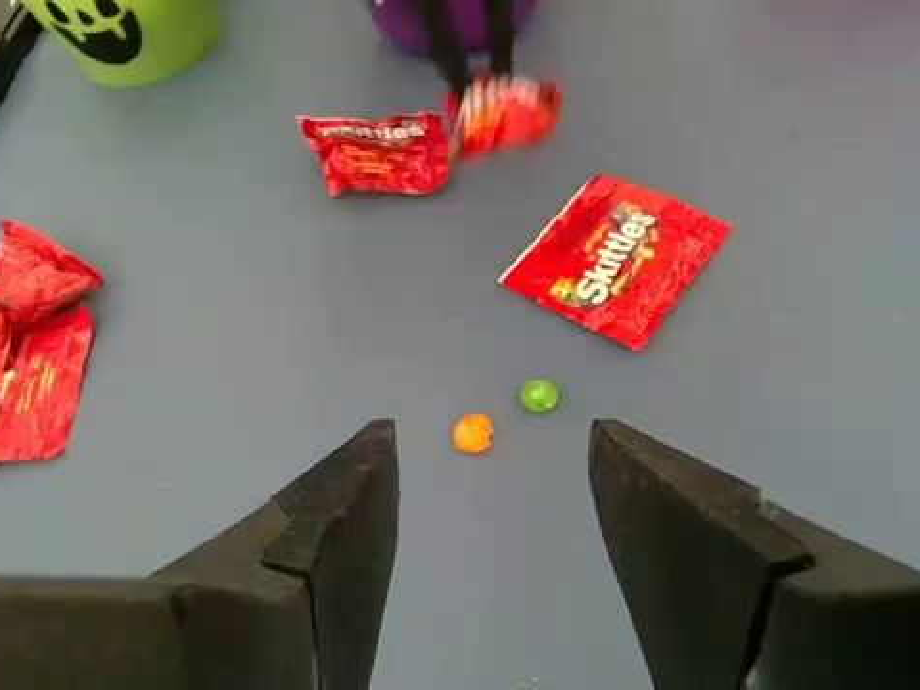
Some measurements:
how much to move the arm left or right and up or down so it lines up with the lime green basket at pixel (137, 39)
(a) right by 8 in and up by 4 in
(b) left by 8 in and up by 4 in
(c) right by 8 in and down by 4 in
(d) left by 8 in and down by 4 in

b

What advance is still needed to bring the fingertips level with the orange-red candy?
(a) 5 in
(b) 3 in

a

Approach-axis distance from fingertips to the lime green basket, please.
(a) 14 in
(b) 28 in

a

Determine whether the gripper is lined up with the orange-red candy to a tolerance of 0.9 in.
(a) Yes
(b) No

b

